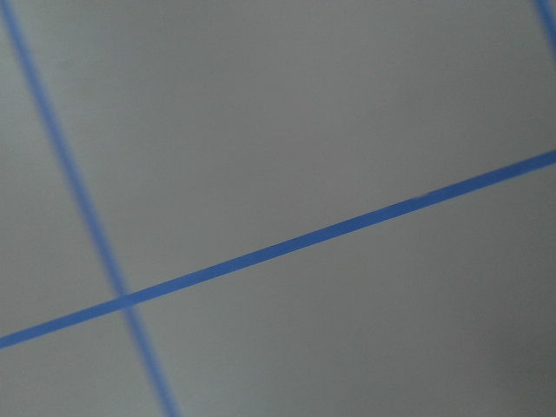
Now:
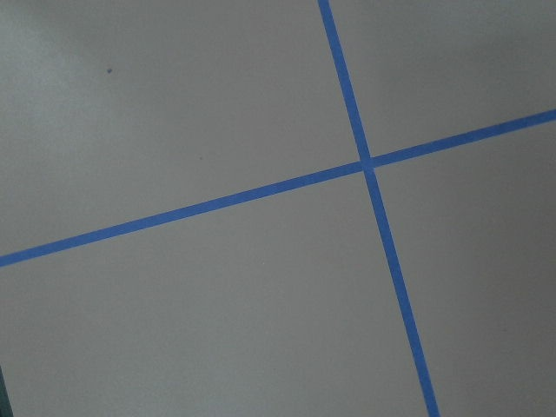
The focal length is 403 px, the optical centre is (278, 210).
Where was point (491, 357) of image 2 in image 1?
out of view
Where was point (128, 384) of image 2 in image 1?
out of view
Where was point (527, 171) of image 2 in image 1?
[282, 305]
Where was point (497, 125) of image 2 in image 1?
[244, 255]
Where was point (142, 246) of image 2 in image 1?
out of view
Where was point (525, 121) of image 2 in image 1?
[275, 249]
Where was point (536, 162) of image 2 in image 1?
[291, 295]
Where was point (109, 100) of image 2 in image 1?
out of view
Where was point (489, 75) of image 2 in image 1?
[231, 199]
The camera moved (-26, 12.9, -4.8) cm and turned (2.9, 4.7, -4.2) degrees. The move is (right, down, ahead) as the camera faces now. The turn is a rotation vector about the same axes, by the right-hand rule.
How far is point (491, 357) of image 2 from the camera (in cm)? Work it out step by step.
Match in image 1: out of view, so can't triangulate
Depth: about 37.6 cm
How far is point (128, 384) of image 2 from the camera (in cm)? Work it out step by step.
Match in image 1: out of view, so can't triangulate
Depth: about 39.1 cm
